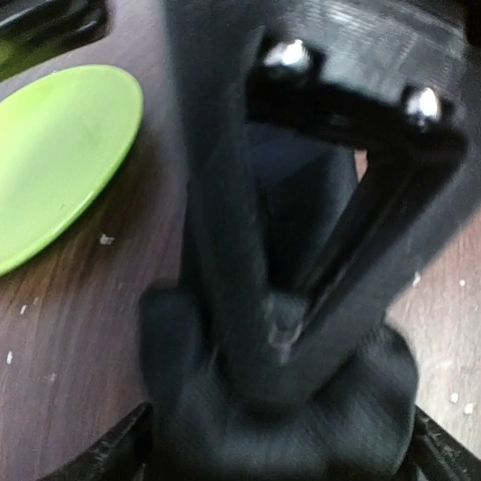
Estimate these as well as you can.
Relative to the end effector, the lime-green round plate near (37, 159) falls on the left.
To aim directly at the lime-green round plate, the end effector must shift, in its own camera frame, up.
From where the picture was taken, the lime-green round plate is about one hundred fifty-five millimetres away.
